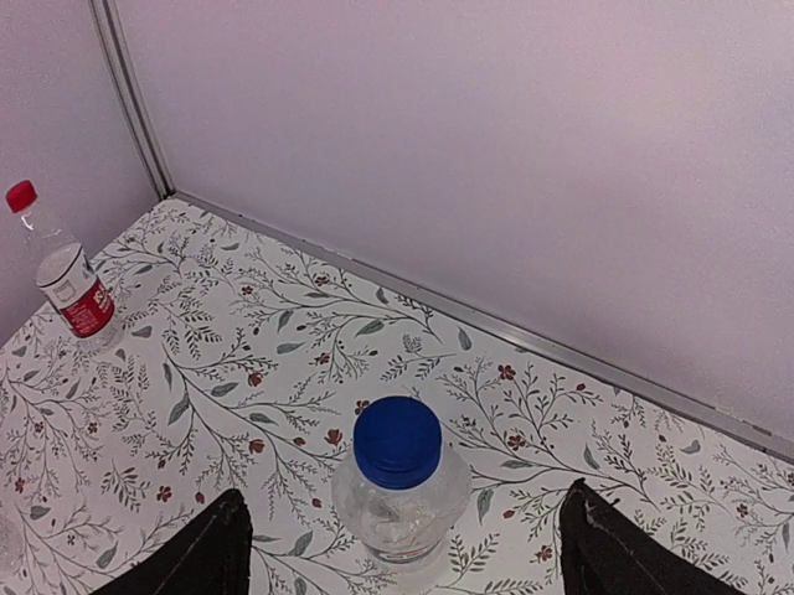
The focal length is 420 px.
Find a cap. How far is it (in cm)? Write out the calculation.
Position in the image: (398, 430)
Endpoints: (352, 443), (441, 443)
Size in the image = 441 - 352 = 89 px
Physical size ≈ 3.0 cm
Distance = focal length × physical size / size in the image = 420 × 3.0 / 89 = 14.2 cm
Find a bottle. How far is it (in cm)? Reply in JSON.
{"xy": [401, 489], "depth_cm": 13.6}
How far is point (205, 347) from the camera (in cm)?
43.8
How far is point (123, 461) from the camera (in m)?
0.343
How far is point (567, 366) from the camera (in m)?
0.415
